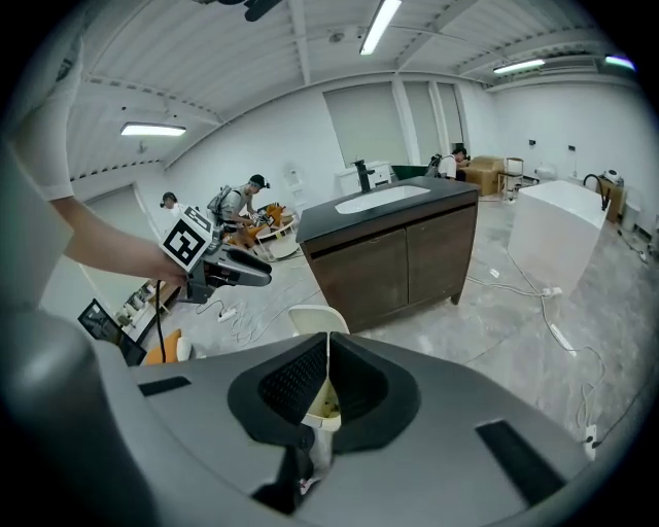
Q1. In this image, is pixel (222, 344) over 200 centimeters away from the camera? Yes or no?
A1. No

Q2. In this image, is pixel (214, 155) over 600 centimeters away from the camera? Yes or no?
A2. No

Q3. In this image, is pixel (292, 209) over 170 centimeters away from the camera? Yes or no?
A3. Yes

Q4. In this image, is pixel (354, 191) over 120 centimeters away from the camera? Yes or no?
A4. Yes

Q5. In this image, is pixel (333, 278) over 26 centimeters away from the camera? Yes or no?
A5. Yes

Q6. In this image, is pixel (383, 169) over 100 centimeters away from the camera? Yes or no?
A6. Yes

